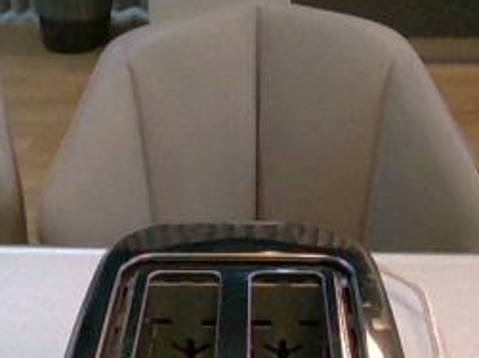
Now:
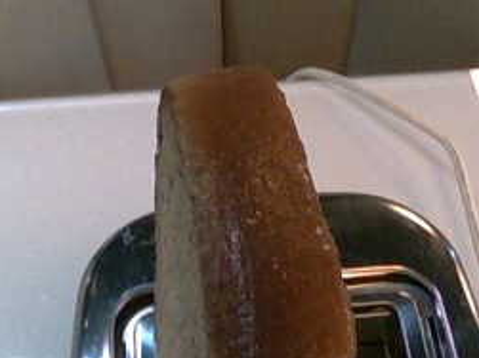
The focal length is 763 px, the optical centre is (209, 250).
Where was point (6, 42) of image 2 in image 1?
[80, 210]
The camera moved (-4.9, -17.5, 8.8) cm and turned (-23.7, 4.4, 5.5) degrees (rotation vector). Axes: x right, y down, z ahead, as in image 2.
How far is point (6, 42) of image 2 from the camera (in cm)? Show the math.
Match in image 1: (80, 210)
Lens distortion: small
Without the rotation = (80, 210) rotated by (23.7, -4.4, -5.5) degrees = (-21, -119)
Shift in y = -119 - 42 = -161 px
Pixels from centre = -119 - 250 = -369 px
Depth = (focal length * move down - pixels from centre * move ahead) / shift = (763 * (-17.5) - (-369) * 8.8) / (-161) = (-13352.5 - (-3247.2)) / (-161) = -10105.3 / (-161) = 62.8 cm
